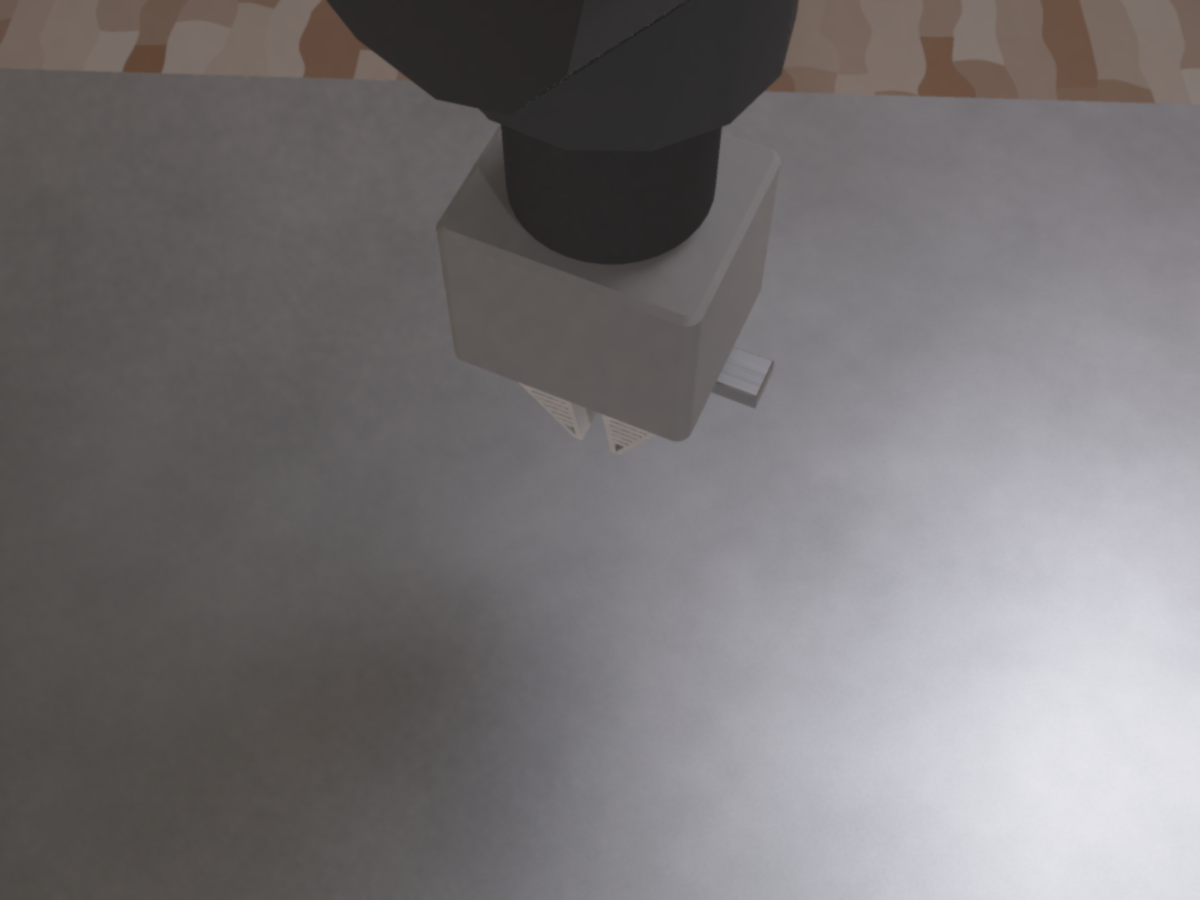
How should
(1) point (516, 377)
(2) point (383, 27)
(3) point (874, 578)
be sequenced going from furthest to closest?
(3) point (874, 578)
(1) point (516, 377)
(2) point (383, 27)

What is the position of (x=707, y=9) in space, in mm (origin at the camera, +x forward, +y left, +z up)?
(266, -19, 78)

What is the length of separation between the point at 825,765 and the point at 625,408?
15.7cm

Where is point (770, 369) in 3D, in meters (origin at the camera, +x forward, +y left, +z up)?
(0.399, -0.045, 0.021)

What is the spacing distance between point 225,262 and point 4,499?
0.420 feet

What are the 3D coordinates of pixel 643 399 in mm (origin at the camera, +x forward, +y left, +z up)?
(374, -11, 13)

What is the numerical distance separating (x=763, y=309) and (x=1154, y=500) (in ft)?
0.52

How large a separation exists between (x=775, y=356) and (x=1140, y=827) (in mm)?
210

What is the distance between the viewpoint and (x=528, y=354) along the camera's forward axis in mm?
380

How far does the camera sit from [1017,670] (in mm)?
494

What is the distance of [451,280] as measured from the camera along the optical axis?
1.203ft

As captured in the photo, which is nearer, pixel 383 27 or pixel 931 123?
pixel 383 27

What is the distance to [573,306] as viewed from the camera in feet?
1.16

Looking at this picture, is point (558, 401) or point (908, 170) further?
point (908, 170)

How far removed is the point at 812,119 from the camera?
646 mm

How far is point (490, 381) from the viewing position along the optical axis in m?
0.56

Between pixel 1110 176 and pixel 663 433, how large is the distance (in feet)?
1.09

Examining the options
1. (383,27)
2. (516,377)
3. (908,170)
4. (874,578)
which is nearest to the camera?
(383,27)

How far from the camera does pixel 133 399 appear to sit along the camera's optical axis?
1.821ft

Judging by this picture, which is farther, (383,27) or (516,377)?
(516,377)

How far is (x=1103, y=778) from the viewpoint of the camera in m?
0.47

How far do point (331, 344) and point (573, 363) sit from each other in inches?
8.63

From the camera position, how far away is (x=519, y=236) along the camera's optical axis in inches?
13.83
